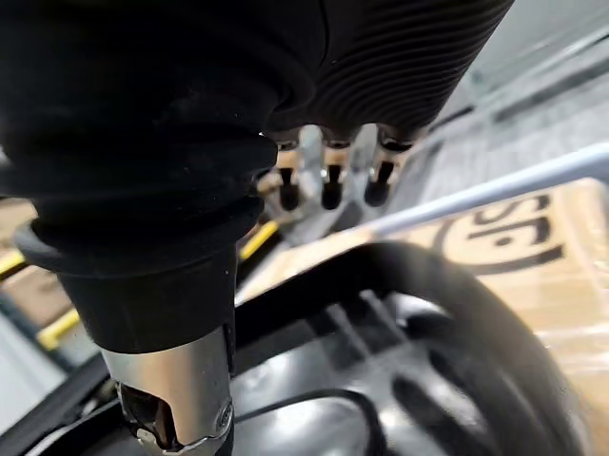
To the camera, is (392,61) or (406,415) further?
(406,415)

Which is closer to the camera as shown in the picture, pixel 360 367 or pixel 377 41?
pixel 377 41

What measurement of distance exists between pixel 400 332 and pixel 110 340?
0.589 feet

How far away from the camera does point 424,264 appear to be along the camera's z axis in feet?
0.602

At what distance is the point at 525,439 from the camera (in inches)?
4.15

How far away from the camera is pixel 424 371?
150mm

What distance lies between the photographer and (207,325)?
0.076 m

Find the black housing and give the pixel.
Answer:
[428,379]

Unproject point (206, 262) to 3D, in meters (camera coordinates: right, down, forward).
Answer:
(-0.021, 0.005, 0.068)

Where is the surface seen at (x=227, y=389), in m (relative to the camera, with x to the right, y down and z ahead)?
(-0.022, 0.048, 0.093)

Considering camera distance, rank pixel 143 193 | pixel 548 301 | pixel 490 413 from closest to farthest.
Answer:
pixel 143 193 → pixel 490 413 → pixel 548 301

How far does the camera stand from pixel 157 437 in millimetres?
82

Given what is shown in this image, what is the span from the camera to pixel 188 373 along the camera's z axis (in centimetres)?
7.8

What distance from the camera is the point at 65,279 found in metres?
0.062

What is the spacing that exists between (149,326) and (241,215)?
34mm

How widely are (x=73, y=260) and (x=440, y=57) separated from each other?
3.61 inches

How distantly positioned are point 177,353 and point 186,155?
0.051 metres

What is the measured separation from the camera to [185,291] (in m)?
0.068
